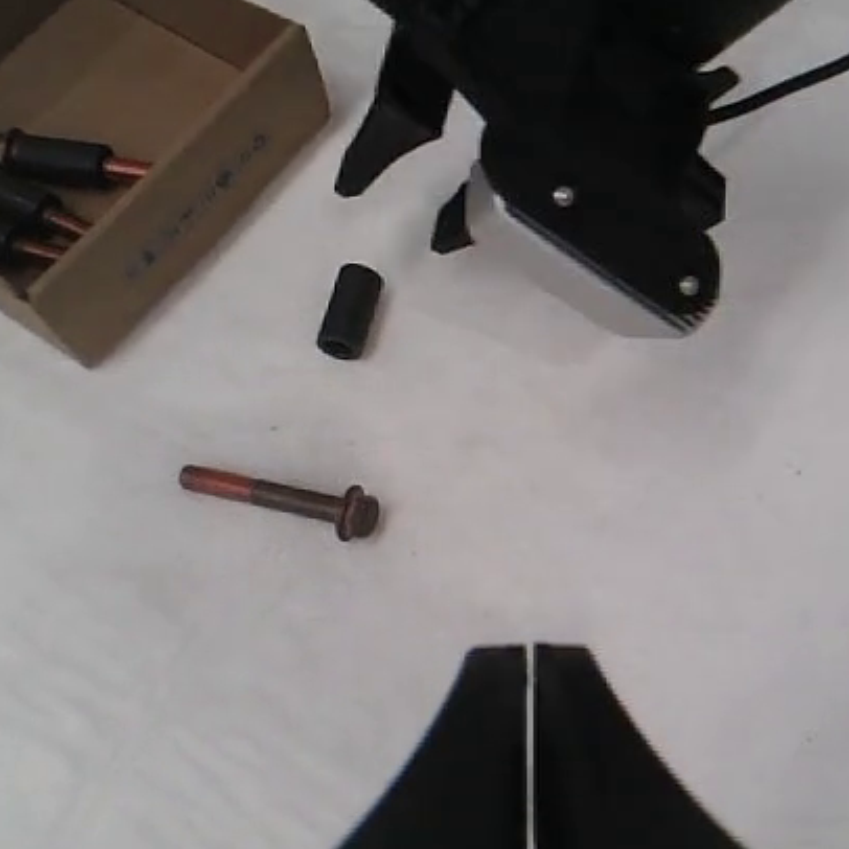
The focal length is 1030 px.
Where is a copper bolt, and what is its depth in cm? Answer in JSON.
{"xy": [356, 513], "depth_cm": 36.6}
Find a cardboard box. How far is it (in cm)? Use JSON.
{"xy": [197, 84], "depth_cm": 46.1}
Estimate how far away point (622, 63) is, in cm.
25.4
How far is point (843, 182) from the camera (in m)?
0.44
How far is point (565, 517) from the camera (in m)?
0.38
